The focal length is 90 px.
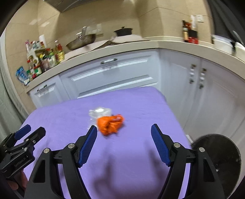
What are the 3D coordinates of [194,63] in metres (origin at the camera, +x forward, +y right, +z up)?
(0.367, 0.382, 0.216)

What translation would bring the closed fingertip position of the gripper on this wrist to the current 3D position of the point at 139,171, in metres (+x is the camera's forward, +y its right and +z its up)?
(0.002, 0.026, -0.082)

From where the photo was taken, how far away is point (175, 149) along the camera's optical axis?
0.066 meters

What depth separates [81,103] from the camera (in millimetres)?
351

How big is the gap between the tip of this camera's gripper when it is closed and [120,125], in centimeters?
9.9

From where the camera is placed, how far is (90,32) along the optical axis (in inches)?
31.59

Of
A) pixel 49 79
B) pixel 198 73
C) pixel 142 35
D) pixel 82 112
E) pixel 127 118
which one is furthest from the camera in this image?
pixel 142 35

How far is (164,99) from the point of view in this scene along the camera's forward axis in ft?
0.941

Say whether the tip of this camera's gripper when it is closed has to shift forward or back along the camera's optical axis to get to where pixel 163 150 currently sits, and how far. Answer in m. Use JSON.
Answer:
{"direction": "back", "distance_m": 0.056}

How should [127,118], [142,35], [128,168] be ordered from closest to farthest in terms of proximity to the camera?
[128,168], [127,118], [142,35]

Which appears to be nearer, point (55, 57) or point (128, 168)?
point (128, 168)

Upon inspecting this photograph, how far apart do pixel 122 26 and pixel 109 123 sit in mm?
1230

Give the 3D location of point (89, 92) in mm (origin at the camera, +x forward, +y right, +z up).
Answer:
(708, -278, 88)

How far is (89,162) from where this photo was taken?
6.23 inches

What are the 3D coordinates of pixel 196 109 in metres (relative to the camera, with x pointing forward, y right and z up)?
(0.459, 0.455, -0.040)

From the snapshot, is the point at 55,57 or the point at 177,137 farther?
the point at 55,57

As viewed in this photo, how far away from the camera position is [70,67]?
1.805ft

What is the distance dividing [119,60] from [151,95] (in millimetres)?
448

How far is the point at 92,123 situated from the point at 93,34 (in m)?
0.826

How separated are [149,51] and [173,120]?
0.620m

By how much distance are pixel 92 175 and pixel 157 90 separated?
1.090 feet

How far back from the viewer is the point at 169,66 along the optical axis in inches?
23.69

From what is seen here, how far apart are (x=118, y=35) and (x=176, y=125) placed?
924 mm

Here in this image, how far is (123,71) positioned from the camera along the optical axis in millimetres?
689

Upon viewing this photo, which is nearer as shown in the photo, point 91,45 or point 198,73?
point 198,73

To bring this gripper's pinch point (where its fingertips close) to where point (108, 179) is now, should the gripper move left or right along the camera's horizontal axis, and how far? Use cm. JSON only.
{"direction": "left", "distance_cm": 2.8}

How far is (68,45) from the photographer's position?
644mm
